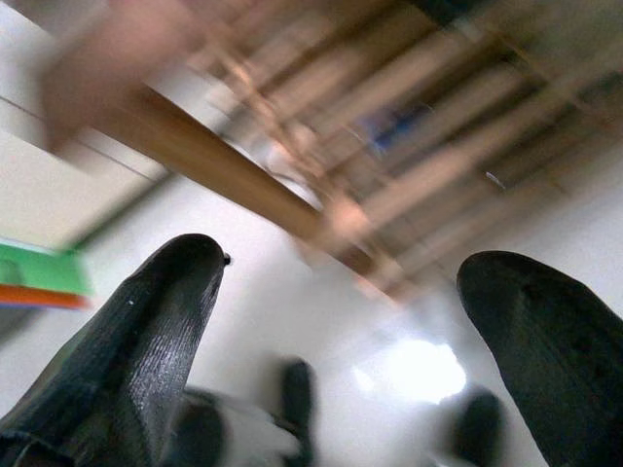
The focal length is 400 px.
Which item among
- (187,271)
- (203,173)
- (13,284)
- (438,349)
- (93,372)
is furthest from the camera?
(13,284)

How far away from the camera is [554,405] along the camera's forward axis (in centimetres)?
6.8

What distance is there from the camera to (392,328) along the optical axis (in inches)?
25.07

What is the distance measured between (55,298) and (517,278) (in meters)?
1.045

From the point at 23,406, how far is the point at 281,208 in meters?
0.188

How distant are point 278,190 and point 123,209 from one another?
0.796m

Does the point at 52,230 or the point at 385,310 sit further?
the point at 52,230

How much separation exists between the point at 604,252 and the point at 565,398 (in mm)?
614

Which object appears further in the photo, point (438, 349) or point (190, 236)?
point (438, 349)

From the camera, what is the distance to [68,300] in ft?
3.000

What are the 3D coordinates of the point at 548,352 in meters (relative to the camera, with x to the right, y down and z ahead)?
(0.043, 0.022, 0.069)

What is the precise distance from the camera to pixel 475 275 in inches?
3.63

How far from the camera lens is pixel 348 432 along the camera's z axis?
2.047ft

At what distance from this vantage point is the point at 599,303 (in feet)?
0.221

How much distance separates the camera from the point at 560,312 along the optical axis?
0.067 m

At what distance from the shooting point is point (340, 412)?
636mm

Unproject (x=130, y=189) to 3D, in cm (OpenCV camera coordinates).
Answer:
(-40.8, -9.2, 88.4)

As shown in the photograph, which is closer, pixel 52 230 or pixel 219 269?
pixel 219 269

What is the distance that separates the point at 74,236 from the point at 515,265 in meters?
1.049

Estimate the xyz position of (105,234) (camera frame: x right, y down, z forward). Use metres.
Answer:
(-0.479, 0.013, 0.910)

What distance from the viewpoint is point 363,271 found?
41.8 centimetres

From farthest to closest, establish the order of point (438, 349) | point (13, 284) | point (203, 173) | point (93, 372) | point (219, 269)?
point (13, 284)
point (438, 349)
point (203, 173)
point (219, 269)
point (93, 372)

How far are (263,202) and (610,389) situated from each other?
0.607 ft
